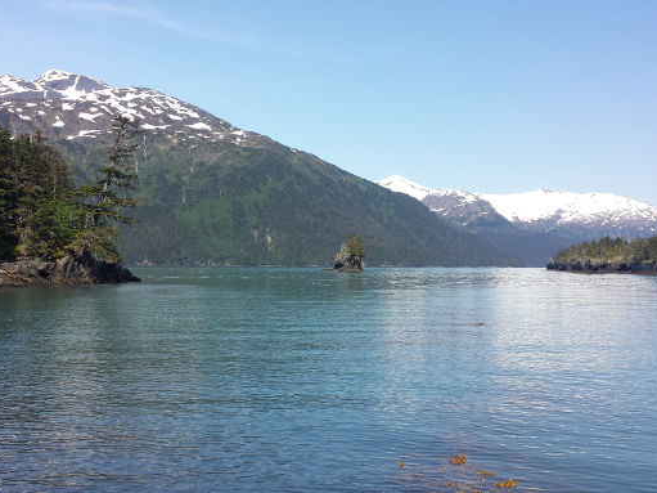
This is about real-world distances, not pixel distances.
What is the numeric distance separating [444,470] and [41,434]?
1781 centimetres

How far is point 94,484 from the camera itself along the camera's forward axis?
2212 centimetres

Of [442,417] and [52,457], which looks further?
[442,417]

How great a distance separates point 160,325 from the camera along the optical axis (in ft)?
241

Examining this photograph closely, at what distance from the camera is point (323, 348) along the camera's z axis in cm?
5798

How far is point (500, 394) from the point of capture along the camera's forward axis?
125ft

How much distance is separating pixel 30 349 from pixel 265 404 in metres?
28.1

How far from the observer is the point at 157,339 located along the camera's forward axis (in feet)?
202

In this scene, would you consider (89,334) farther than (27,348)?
Yes

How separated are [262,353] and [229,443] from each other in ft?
87.6

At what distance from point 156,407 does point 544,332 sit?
50.5m

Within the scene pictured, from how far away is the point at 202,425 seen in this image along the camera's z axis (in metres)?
30.2

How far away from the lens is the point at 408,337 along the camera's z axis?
65750 millimetres

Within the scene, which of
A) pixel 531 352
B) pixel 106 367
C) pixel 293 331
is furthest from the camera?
pixel 293 331

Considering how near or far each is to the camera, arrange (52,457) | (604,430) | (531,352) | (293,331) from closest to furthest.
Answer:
1. (52,457)
2. (604,430)
3. (531,352)
4. (293,331)

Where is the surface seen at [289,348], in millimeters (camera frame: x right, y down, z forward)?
(-3532, 9294, 57440)

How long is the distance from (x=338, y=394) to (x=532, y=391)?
1195 centimetres

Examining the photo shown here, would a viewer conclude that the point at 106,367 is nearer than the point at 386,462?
No

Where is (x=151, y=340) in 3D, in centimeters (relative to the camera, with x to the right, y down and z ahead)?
(-1717, 911, 6045)

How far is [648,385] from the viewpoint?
41852 mm

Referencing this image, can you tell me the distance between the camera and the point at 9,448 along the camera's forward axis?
85.2 ft

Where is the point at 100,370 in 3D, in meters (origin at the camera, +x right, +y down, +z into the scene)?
(-16.25, 8.84, 44.50)

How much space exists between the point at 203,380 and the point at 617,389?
86.9ft
